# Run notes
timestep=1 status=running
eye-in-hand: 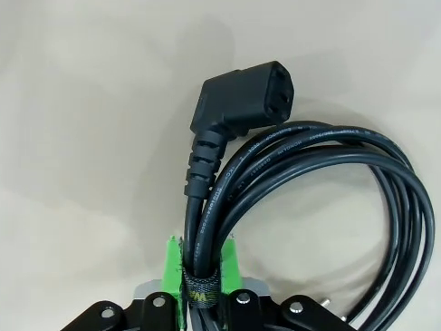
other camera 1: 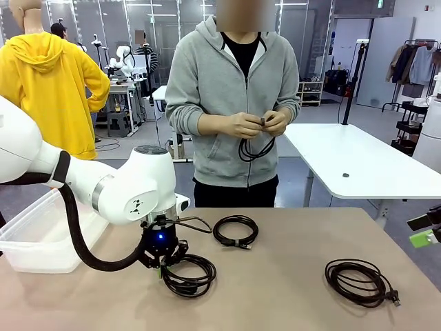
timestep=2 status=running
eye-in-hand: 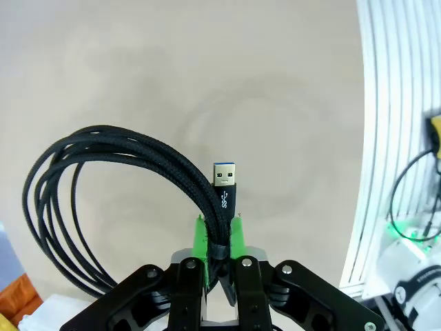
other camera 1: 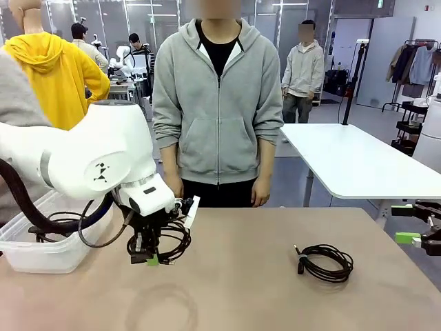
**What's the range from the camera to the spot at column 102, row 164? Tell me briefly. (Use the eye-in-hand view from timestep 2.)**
It's about 284mm away.

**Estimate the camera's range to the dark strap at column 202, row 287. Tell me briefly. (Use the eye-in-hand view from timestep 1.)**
Roughly 134mm from the viewpoint.

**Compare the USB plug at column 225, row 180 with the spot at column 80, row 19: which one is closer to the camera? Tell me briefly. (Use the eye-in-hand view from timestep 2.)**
I'd say the USB plug at column 225, row 180.

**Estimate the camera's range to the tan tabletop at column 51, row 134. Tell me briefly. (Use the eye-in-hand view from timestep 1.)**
Around 147mm.

